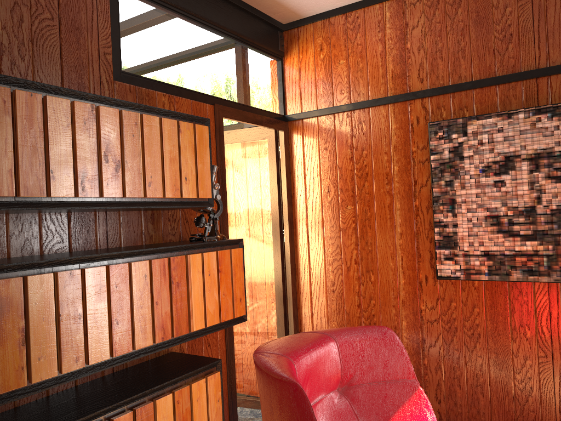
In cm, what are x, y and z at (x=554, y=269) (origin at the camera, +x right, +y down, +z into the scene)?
(134, 29, 237)

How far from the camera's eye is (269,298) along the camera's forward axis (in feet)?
10.7

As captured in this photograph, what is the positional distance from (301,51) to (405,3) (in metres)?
0.71

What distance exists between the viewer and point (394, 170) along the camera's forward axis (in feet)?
9.37

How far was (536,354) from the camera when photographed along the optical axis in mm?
2468

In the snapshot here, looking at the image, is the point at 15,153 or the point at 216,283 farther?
the point at 216,283

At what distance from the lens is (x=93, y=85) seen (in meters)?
2.00

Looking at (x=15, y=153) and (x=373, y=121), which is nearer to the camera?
(x=15, y=153)

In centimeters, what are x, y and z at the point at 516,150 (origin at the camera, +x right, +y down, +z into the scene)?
(119, -30, 244)

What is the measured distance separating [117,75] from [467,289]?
6.80 ft

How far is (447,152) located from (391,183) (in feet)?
1.25

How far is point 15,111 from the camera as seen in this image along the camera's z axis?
4.61 feet

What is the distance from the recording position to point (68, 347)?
1499 mm

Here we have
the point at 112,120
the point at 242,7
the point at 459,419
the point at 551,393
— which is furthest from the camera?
the point at 242,7

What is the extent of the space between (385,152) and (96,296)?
1.89 m

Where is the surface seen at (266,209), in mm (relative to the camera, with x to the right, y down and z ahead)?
(-94, -6, 3276)

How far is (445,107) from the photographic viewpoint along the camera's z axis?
2.69 metres

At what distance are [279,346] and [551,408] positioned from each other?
74.4 inches

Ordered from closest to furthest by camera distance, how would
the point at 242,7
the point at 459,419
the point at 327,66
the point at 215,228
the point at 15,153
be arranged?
the point at 15,153
the point at 215,228
the point at 459,419
the point at 242,7
the point at 327,66

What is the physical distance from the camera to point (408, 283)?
2.82 metres

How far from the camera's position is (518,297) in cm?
251

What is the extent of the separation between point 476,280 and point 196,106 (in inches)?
68.1

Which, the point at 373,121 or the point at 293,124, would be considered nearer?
the point at 373,121
